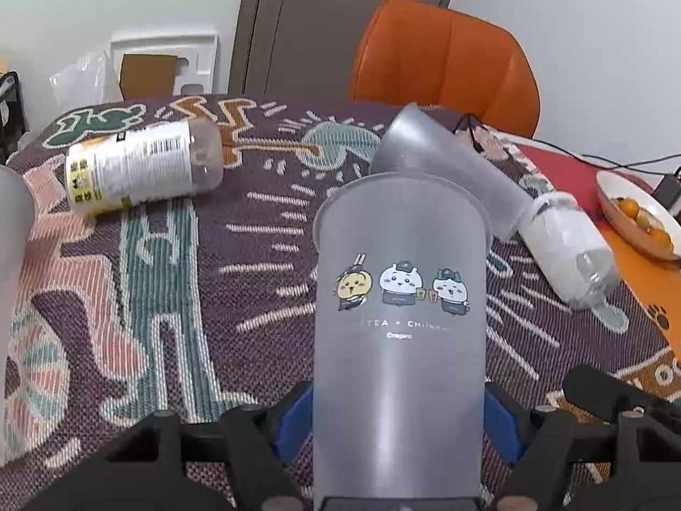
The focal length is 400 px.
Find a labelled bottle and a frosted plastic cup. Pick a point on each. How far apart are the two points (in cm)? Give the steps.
Labelled bottle: pixel (169, 160), depth ≈ 25.3 cm
Frosted plastic cup: pixel (402, 242), depth ≈ 12.8 cm
Difference across the image ≈ 19.5 cm
Depth difference = 25.3 − 12.8 = 12.5 cm
Distance = √(difference across the image² + depth difference²) = √(19.5² + 12.5²) = 23.2 cm
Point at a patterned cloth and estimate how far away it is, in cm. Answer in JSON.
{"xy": [181, 305], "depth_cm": 23.8}
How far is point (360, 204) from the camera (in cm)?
13.6
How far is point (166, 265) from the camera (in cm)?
25.1
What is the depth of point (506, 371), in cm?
28.7
